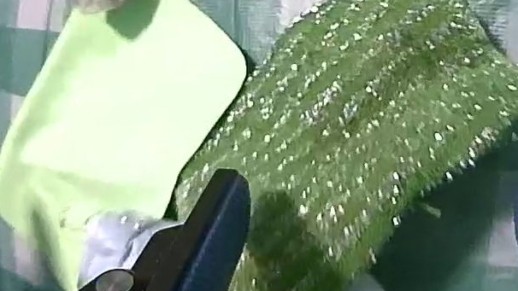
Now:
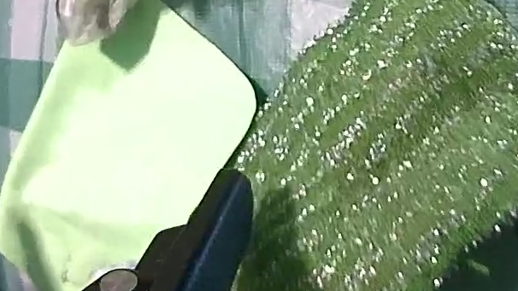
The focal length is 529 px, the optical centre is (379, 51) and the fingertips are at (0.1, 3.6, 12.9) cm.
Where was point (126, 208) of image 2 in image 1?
[121, 167]
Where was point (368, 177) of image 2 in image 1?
[341, 132]
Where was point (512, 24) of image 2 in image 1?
[471, 8]
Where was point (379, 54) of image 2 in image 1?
[356, 28]
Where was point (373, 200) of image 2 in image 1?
[345, 151]
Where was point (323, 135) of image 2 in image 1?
[304, 96]
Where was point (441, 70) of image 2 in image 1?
[407, 43]
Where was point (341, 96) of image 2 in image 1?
[321, 63]
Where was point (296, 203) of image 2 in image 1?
[277, 155]
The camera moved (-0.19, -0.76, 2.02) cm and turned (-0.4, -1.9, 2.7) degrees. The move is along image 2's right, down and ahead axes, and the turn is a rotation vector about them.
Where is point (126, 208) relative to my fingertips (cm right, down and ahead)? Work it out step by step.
Match in image 1: (121, 167)
Lens distortion: too large to triangulate
Depth ≈ 16.0 cm
Right of the camera ≈ -8.6 cm
Down from the camera ≈ 5.4 cm
From the fingertips = (right, down, depth) - fingertips = (-8.6, 5.4, 16.0) - (0.1, 3.6, 12.9) = (-8.7, 1.8, 3.1) cm
Between the fingers? no
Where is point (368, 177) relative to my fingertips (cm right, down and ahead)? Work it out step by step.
Match in image 1: (341, 132)
Lens distortion: small
Without the rotation = (341, 132) rotated by (0.4, 1.9, -2.7) degrees = (362, 129)
Shift in y = 129 - 177 = -48 px
Pixels from centre = 129 - 51 = 78 px
Depth = (focal length * move down - pixels from centre * move ahead) / shift = (529 * (-0.76) - 78 * 2.02) / (-48) = (-402.04 - 157.56) / (-48) = -559.6 / (-48) = 11.7 cm
Right of the camera = (x - centre x) * depth / focal length = (368 - 379) * 11.7 / 529 = -0.2 cm
Down from the camera = (y - centre y) * depth / focal length = (177 - 51) * 11.7 / 529 = 2.8 cm
From the fingertips = (right, down, depth) - fingertips = (-0.2, 2.8, 11.7) - (0.1, 3.6, 12.9) = (-0.3, -0.8, -1.2) cm
Between the fingers? maybe
